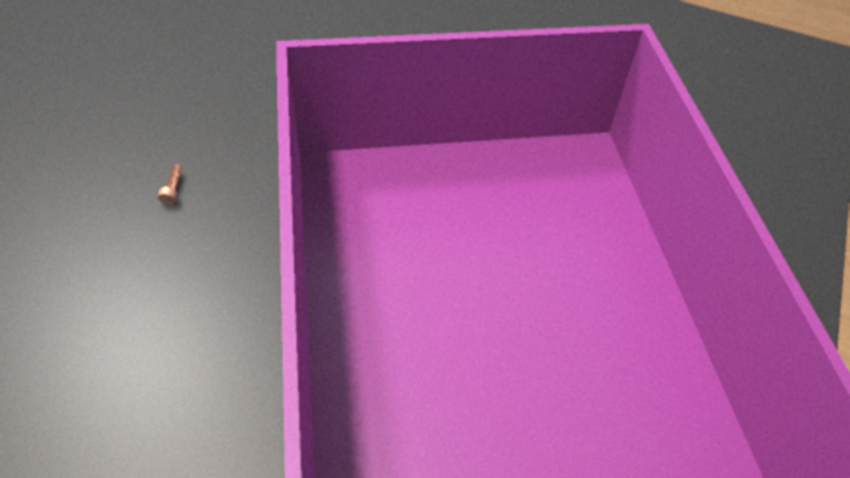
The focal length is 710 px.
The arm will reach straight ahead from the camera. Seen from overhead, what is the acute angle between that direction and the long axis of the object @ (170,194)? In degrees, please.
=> About 1 degree.
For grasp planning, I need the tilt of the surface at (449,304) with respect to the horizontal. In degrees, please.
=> About 0 degrees.
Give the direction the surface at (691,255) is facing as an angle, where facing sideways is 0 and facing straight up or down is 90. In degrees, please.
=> About 0 degrees.
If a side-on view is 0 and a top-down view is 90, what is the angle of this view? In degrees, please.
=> About 51 degrees.
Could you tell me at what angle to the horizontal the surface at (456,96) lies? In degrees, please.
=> About 90 degrees.
